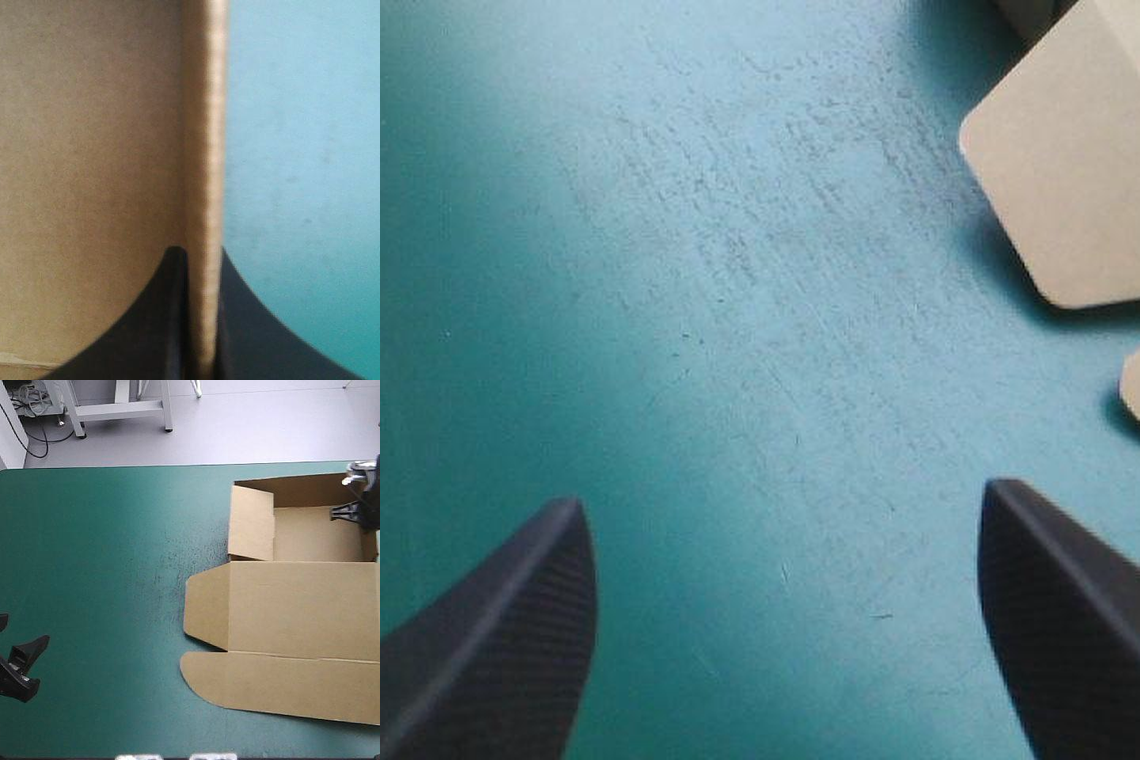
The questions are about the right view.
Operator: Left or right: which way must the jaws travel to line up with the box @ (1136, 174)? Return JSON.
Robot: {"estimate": "right"}
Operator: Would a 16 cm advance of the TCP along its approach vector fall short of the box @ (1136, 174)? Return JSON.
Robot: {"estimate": true}
